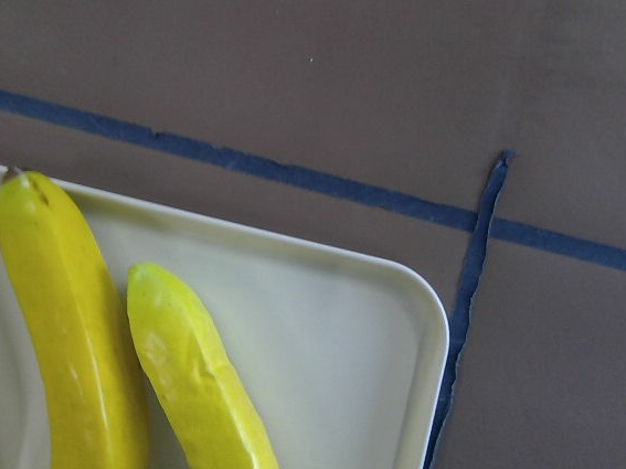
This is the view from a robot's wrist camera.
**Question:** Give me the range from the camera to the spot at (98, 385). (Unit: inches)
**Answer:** 8.3 in, roughly.

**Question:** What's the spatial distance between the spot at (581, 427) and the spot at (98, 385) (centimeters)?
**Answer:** It comes to 21.7 cm.

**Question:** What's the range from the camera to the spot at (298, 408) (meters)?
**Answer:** It's about 0.239 m away.

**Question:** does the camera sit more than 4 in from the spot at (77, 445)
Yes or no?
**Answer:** Yes

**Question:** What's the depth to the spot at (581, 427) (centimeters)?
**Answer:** Depth: 23.8 cm.

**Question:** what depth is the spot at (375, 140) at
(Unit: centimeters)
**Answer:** 25.1 cm, roughly.

